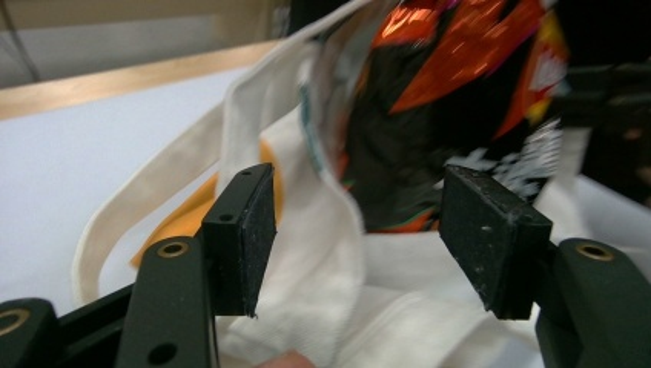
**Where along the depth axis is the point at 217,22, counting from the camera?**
2.041 metres

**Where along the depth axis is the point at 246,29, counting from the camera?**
1.878 metres

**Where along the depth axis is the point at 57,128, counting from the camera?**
0.282 metres

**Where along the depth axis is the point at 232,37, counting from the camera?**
1.990 metres

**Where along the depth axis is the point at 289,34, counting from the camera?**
1.446 metres

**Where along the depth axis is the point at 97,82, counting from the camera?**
0.370 metres

